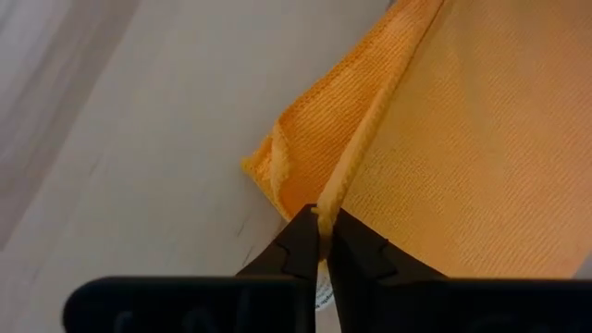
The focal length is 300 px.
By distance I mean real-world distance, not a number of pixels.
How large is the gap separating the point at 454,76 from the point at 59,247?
0.678ft

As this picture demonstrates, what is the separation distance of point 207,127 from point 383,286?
0.114 m

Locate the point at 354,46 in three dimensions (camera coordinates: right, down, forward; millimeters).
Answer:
(28, -62, 150)

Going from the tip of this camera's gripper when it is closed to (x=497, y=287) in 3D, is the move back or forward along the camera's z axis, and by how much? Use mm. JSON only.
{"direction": "back", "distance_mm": 75}

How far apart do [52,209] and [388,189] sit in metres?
0.157

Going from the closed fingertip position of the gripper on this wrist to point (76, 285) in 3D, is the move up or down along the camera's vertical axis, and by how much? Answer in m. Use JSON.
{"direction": "down", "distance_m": 0.034}

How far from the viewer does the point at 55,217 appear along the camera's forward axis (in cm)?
13.5

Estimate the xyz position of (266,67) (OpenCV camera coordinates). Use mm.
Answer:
(-16, -50, 147)

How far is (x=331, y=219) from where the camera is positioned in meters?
0.093

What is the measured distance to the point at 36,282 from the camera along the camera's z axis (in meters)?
0.133

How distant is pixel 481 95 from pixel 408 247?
87 mm

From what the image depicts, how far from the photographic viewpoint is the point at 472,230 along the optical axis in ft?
0.492

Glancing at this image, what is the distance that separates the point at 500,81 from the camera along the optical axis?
15.5cm

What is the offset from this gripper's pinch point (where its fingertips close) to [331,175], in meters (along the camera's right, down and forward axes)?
(0.005, -0.016, 0.029)

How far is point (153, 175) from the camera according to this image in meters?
0.140

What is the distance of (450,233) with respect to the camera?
149 millimetres

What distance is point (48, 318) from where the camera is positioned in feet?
0.437

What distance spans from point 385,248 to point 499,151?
12.0cm

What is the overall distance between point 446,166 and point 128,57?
0.163 meters

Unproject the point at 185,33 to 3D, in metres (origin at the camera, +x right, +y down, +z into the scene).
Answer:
(-0.055, -0.066, 0.144)

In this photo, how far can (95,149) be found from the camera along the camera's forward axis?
0.451ft

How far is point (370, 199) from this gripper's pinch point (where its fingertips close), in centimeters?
4.2
